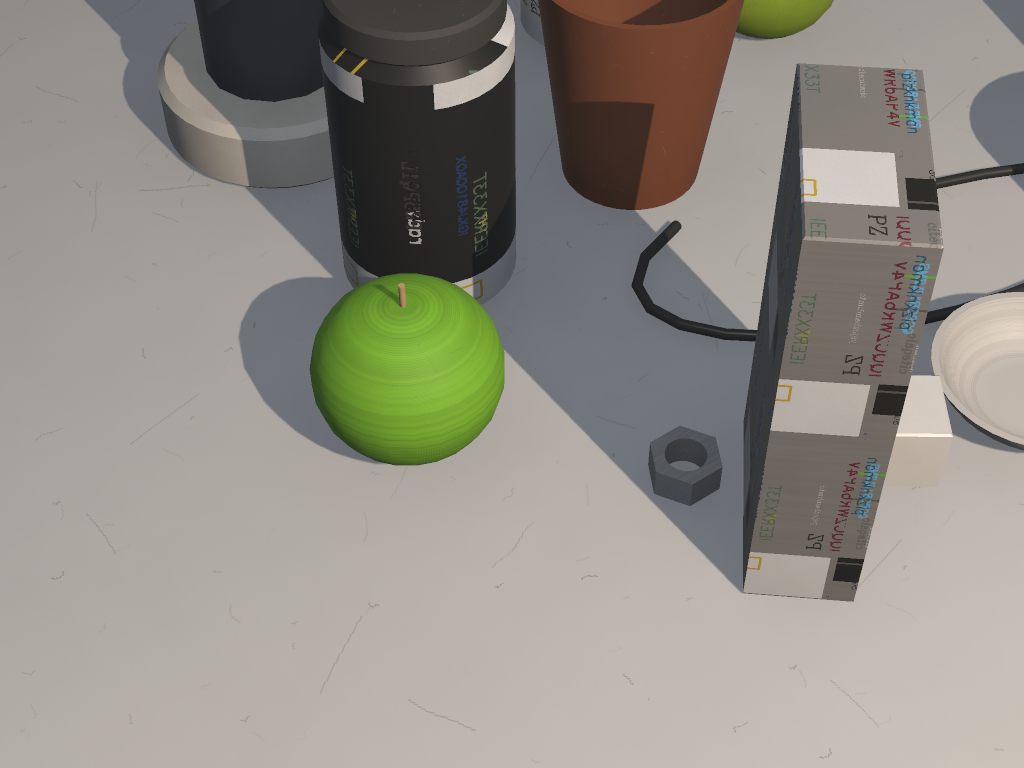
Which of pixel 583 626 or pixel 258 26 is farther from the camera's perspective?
pixel 258 26

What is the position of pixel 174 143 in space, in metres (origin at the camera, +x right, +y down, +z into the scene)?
(-0.158, -0.112, 0.764)

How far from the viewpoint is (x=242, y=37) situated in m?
0.717

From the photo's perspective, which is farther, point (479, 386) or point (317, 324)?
point (317, 324)

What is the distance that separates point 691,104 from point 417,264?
0.455ft

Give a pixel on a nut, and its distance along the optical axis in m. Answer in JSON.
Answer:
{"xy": [689, 451], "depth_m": 0.637}

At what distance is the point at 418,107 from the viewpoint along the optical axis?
1.989ft

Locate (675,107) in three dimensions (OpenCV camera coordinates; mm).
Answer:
(69, -117, 693)

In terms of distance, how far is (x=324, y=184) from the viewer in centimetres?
75.6

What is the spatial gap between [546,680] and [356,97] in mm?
226

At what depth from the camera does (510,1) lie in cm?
85.3

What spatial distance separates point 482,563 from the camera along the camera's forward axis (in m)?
0.609

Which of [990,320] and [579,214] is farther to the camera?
[579,214]

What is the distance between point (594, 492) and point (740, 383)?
0.084m

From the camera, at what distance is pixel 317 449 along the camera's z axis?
0.647 metres

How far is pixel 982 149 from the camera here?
0.770 metres

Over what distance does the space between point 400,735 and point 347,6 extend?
10.33 inches

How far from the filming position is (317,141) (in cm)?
73.5
